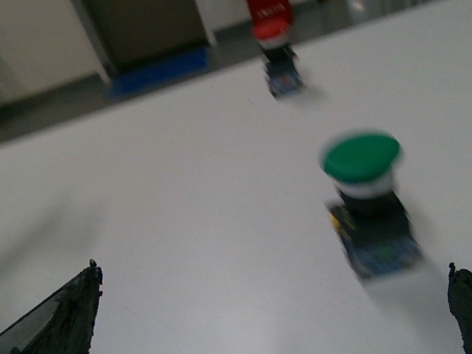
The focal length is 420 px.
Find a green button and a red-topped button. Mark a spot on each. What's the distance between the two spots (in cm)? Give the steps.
Green button: pixel (358, 160), depth ≈ 19.9 cm
Red-topped button: pixel (271, 28), depth ≈ 44.4 cm
Offset across the image ≈ 15.6 cm
Depth offset = 44.4 − 19.9 = 24.5 cm
Distance = √(offset across the image² + depth offset²) = √(15.6² + 24.5²) = 29.0 cm
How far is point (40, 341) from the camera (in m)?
0.074
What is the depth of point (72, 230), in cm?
37.6
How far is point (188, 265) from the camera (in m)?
0.294
